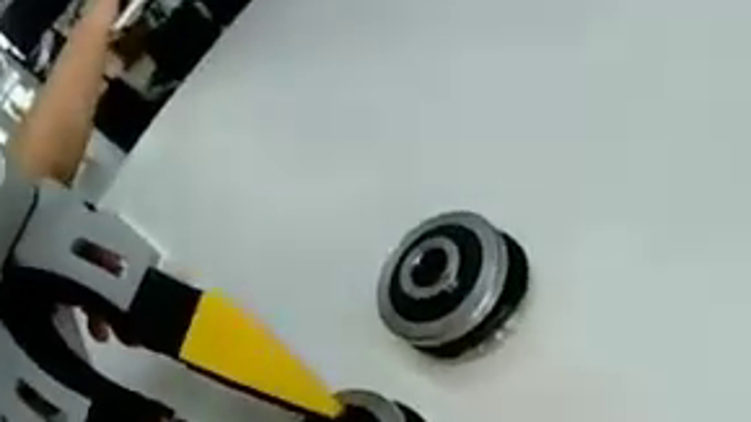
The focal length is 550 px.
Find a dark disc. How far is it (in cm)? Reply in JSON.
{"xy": [451, 278], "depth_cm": 14.7}
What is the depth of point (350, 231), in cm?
21.9
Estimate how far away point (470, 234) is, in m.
0.155
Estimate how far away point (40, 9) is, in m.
2.717
